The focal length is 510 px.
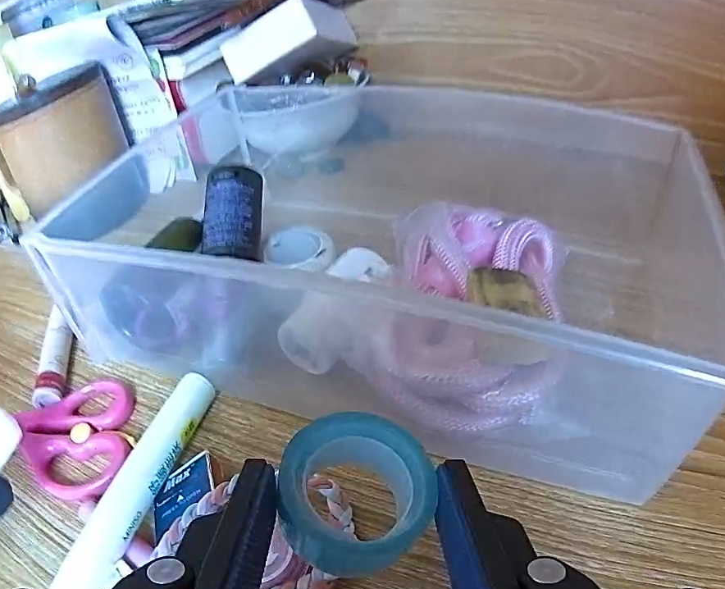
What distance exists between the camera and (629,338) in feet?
0.66

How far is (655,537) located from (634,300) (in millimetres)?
119

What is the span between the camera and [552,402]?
12.6cm

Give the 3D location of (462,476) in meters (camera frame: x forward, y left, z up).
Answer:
(0.106, -0.023, -0.040)

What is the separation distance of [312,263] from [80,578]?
15.4cm

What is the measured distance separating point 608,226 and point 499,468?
15.3 cm

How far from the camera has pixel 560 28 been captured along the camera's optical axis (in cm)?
29.6

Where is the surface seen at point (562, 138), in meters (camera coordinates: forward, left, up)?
(0.226, -0.097, 0.078)

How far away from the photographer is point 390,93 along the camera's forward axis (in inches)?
9.72

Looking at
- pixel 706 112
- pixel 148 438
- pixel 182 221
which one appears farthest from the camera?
pixel 706 112

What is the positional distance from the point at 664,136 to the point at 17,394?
346 millimetres

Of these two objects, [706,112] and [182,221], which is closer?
[182,221]

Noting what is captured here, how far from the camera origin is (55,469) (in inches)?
7.02

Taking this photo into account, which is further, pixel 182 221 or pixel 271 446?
pixel 182 221

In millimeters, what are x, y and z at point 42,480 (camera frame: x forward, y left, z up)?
(169, 133, -73)

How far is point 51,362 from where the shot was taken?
212 millimetres

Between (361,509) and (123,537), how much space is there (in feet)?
0.27

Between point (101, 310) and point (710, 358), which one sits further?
point (101, 310)

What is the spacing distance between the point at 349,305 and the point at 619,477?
99 millimetres

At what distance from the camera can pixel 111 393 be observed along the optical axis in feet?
0.67

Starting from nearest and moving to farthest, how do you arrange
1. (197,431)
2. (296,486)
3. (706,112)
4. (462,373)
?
1. (296,486)
2. (462,373)
3. (197,431)
4. (706,112)

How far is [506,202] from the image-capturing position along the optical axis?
0.866ft

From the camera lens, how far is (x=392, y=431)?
122mm
